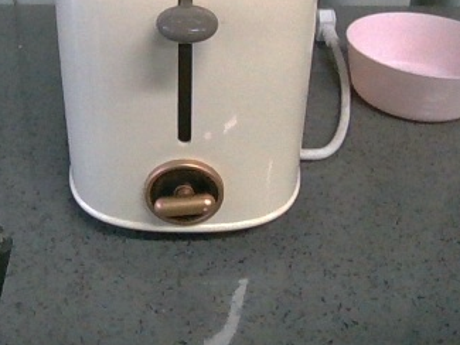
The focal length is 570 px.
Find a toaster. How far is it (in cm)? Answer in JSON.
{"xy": [186, 19], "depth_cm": 22.0}
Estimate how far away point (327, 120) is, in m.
0.41
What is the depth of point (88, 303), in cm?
27.3
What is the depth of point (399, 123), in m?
0.41
